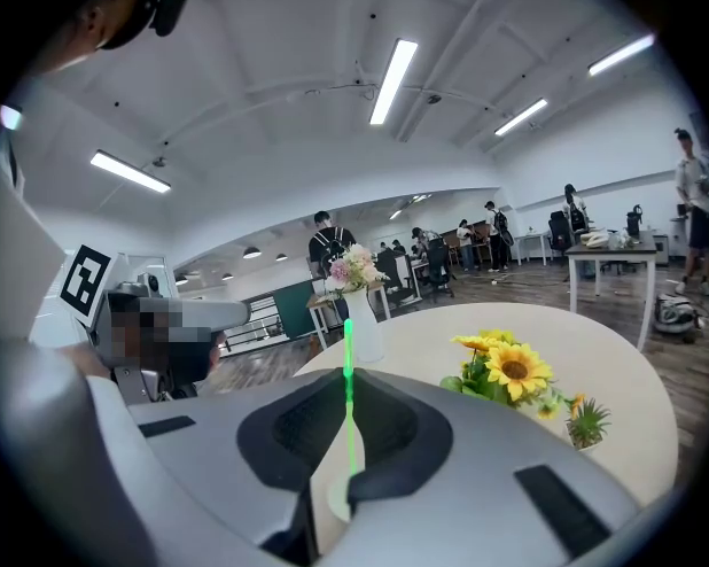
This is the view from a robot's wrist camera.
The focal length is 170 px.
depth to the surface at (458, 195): 4.28 meters
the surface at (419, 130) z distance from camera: 2.62 meters
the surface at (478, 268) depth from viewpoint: 4.10 meters
